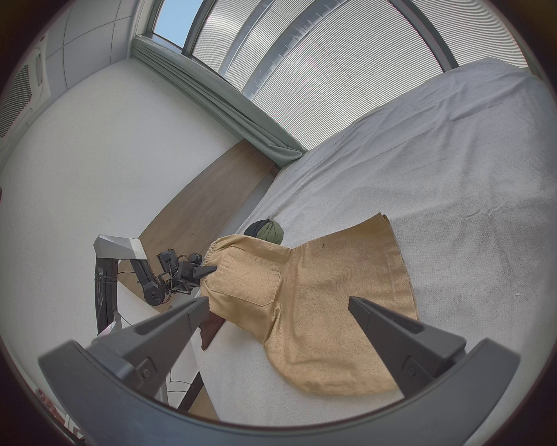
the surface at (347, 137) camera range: 69 cm
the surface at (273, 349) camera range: 21 cm
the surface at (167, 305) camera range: 69 cm
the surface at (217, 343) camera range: 35 cm
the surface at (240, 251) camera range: 36 cm
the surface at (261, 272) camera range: 33 cm
